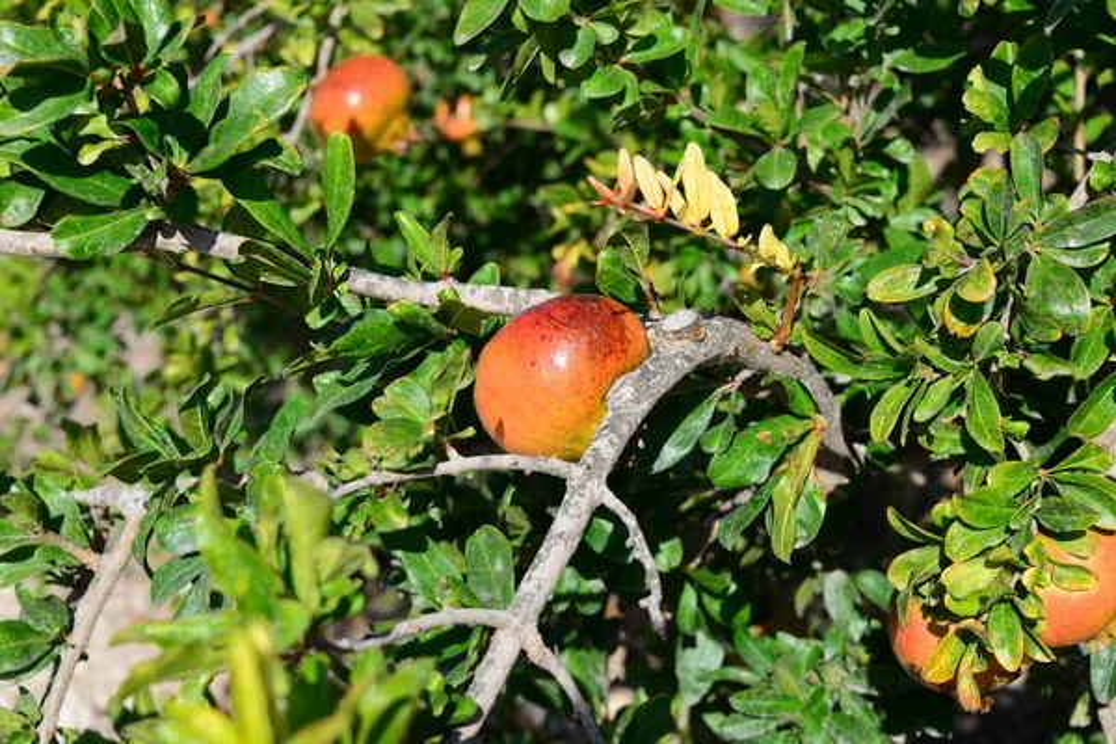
[request] From the image, estimate how long the thin twig at <464, 467> really is.
[reply] about 98 mm
[request] Need depth of the gray tree branch at <642, 558> from the camera.
[reply] about 712 mm
[request] How wide is the green leaf at <233, 557> from the gripper's point of view?
[reply] about 16 mm
[request] How long is the yellow leaf at <696, 183> from one end to the other?
[reply] about 36 mm
[request] How long is the green leaf at <233, 557>, measured along its longest visible side?
[reply] about 51 mm
[request] 100 mm of clearance, enough for the ripe pomegranate at <555, 374>? True or false?
[reply] true
[request] Edge to edge, how wide is the yellow leaf at <696, 183>?
[reply] about 11 mm
[request] how wide would u say the gray tree branch at <642, 558> is
[reply] about 6 mm
